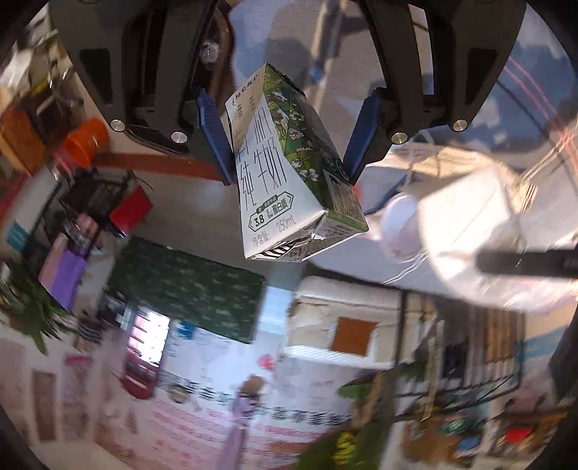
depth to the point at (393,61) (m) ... 0.04
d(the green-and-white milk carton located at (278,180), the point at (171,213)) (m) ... 1.73
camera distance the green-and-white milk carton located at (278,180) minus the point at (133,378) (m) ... -1.70
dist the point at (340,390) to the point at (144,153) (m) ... 2.96
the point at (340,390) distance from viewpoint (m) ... 2.07
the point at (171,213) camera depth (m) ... 1.56
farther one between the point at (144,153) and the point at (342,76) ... point at (144,153)
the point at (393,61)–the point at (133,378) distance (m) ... 3.14
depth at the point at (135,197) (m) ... 1.30
